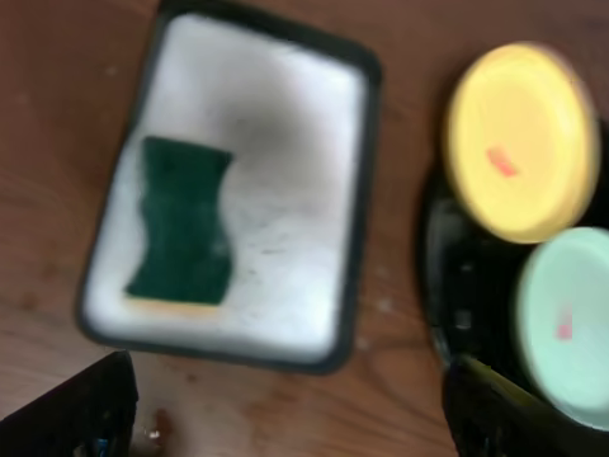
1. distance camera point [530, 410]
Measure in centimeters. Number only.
6.8
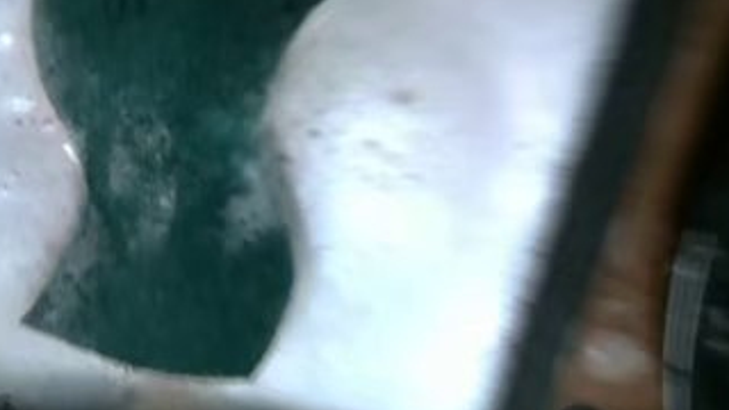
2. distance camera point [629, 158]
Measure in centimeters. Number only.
21.4
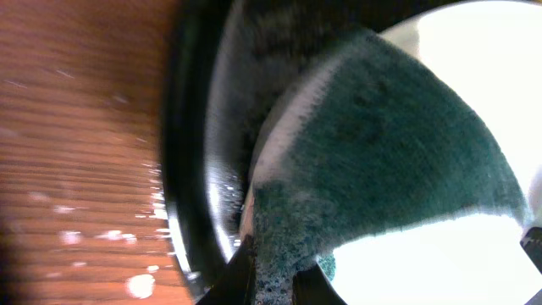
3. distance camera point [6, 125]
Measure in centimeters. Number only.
9.3
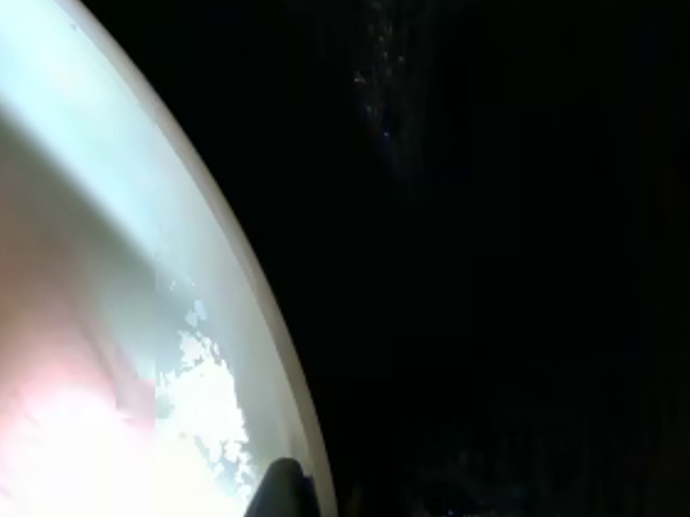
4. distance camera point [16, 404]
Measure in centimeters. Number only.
10.9
